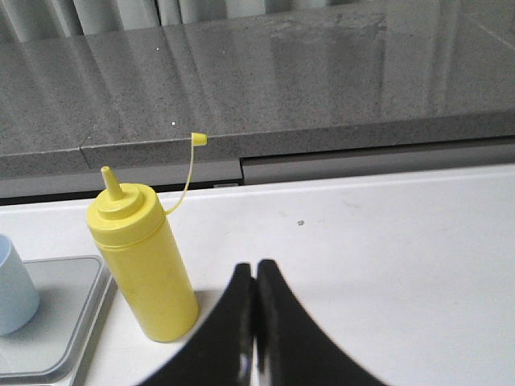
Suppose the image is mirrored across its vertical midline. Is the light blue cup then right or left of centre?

right

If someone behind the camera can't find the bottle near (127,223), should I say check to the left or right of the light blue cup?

right

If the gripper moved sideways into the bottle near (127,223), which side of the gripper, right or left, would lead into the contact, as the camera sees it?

left

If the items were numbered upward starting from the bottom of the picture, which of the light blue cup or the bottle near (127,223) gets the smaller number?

the light blue cup

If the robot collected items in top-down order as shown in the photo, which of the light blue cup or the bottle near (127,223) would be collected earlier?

the bottle

